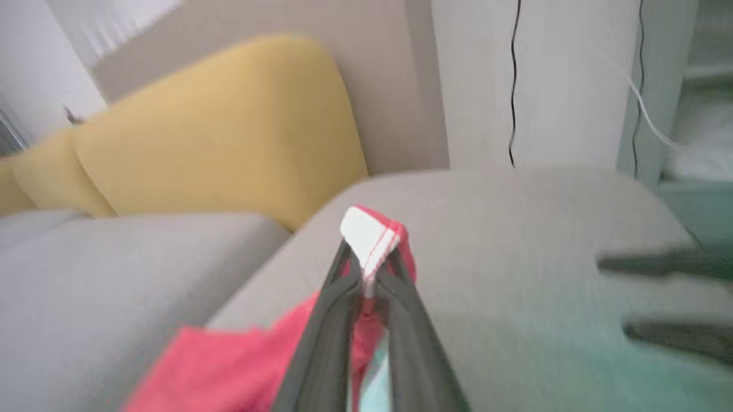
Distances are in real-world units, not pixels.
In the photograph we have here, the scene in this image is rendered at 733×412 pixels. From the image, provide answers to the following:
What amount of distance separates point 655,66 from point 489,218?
74.2cm

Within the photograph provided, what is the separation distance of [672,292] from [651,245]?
0.060 m

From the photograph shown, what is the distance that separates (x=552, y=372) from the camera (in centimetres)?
18.5

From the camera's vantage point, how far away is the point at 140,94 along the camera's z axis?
31.55 inches

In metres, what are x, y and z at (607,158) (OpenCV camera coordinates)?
(0.727, -0.181, 0.822)

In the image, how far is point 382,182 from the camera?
56.0cm

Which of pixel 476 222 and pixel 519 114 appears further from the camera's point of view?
pixel 519 114

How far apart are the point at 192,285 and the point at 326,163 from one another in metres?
0.374

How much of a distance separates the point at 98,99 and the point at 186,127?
3.968 ft

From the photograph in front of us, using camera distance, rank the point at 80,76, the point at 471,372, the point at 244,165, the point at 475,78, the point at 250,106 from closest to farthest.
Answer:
the point at 471,372
the point at 250,106
the point at 244,165
the point at 475,78
the point at 80,76

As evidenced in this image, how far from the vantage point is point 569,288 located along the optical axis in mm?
240

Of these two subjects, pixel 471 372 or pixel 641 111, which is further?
pixel 641 111

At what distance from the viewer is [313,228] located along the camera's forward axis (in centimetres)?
45.9

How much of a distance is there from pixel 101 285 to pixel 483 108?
1.057 m

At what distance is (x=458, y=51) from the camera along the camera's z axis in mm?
840

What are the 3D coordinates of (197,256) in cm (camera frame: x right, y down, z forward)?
(-31.1, 7.0, 51.1)

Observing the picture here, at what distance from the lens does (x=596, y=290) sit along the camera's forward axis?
234 mm

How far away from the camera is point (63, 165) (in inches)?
46.70

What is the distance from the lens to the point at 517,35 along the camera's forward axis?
75.7cm

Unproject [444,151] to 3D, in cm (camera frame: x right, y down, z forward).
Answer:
(26.7, -23.1, 95.8)

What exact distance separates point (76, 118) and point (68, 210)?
651 mm

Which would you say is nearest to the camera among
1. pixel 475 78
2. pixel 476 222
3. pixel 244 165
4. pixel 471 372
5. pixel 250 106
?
pixel 471 372

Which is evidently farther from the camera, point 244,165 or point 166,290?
point 244,165
